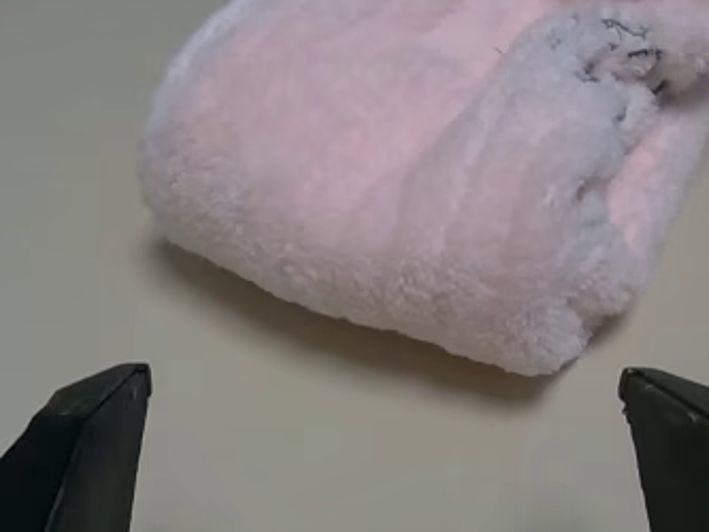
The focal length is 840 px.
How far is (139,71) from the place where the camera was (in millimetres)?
383

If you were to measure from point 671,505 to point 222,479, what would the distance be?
0.336ft

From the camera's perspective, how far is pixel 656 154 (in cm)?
23.0

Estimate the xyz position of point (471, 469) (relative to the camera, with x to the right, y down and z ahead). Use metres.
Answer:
(0.025, 0.044, 0.180)

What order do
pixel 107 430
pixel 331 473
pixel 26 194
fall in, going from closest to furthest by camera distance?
pixel 107 430
pixel 331 473
pixel 26 194

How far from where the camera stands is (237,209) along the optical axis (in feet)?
0.687

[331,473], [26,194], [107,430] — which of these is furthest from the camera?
[26,194]

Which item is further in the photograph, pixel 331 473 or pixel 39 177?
pixel 39 177

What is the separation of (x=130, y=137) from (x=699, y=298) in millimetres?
217

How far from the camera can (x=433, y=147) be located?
19.9 cm

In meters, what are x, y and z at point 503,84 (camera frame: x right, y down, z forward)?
(0.035, -0.043, 0.203)

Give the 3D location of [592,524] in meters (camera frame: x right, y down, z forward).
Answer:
(0.047, 0.051, 0.166)

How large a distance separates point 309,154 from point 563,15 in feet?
0.248

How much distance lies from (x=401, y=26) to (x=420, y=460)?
0.121 m

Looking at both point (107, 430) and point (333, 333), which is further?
point (333, 333)

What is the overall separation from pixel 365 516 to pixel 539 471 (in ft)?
0.125

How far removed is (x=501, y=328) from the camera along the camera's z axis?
0.184m

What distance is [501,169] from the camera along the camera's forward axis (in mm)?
188

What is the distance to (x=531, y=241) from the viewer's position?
0.180m

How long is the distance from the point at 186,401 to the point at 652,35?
152mm

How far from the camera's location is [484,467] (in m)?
0.180

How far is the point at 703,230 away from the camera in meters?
0.238
